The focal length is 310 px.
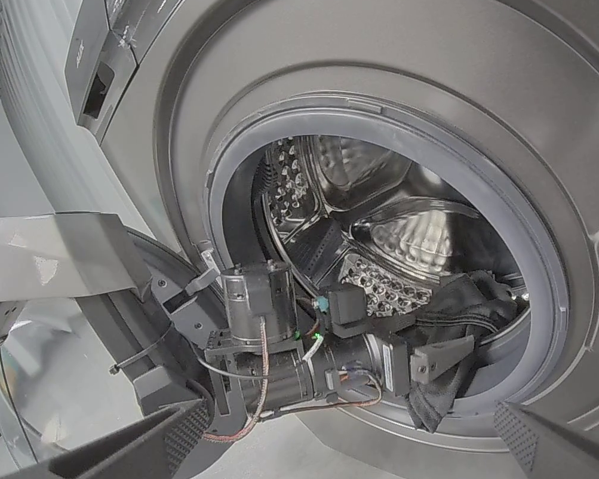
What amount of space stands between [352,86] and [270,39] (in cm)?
5.7

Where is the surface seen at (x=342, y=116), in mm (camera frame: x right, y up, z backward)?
(22, 66, -159)

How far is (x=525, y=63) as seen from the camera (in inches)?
3.70

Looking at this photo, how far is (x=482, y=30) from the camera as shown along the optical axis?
3.84 inches

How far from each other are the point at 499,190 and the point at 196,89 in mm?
218

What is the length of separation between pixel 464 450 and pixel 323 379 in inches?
8.14

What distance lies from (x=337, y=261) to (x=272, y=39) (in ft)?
1.59

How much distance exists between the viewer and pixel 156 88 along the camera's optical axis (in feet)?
0.78

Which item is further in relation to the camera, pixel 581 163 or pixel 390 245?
pixel 390 245

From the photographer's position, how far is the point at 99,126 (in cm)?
35.0

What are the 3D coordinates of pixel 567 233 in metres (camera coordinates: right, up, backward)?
(0.132, 0.004, -0.121)

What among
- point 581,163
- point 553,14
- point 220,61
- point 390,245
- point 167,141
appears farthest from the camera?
point 390,245

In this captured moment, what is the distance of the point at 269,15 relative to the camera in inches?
5.93

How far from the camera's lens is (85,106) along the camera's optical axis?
0.32 metres

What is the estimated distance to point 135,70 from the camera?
238mm

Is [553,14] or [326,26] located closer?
[553,14]

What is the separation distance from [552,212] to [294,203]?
47.2 centimetres

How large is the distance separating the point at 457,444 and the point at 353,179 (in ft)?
1.46

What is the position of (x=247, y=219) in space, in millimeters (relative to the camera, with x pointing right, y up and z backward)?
(-57, 22, -342)

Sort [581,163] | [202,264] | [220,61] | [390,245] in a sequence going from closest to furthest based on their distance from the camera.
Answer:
[581,163]
[220,61]
[202,264]
[390,245]

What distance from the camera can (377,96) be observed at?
14.6 centimetres

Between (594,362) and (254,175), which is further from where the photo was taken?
(254,175)

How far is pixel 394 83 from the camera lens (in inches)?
5.42
